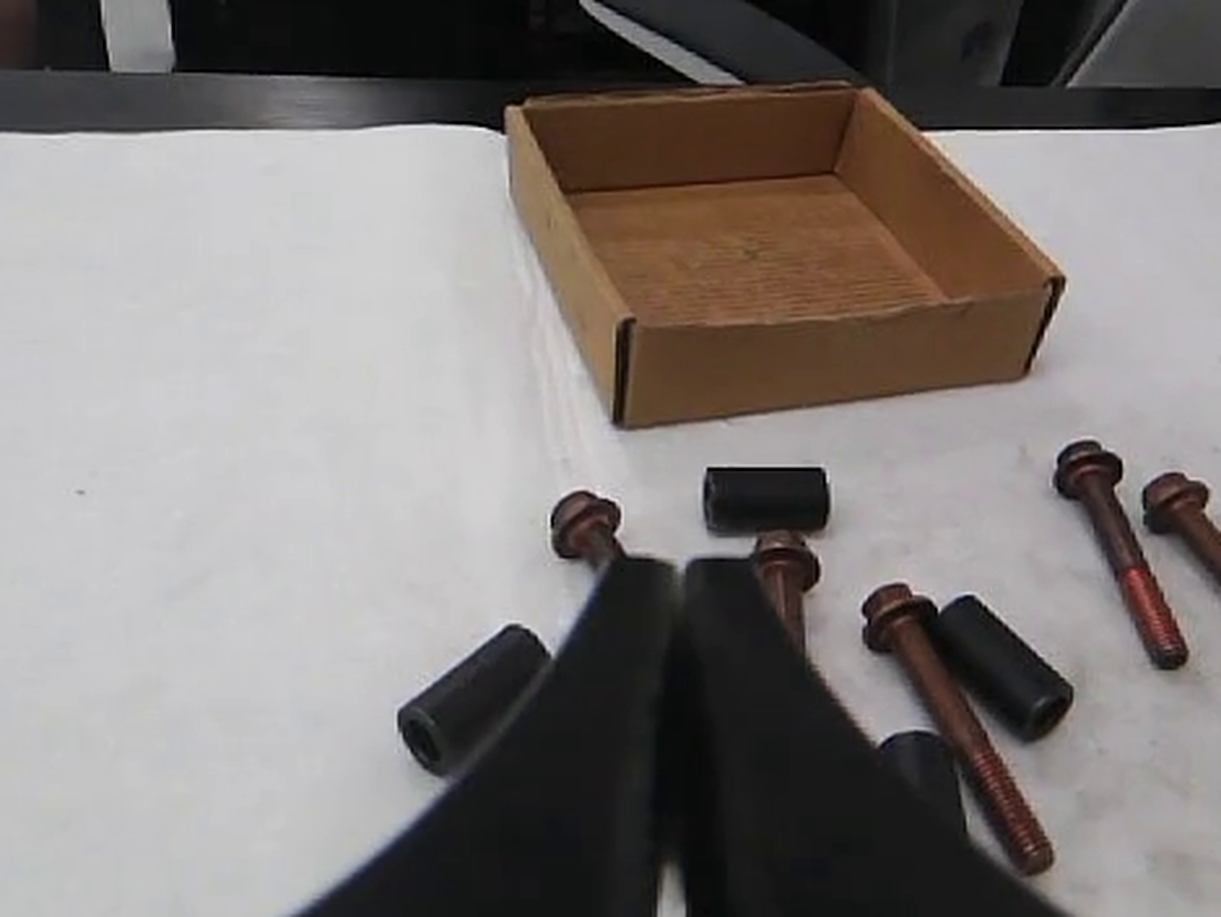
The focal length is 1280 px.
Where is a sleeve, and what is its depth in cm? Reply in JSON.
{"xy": [474, 697], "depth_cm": 27.7}
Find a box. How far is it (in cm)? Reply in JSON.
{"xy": [835, 346], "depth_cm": 38.7}
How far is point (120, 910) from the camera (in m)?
0.244
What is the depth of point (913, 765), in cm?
28.0
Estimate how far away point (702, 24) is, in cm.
84.4
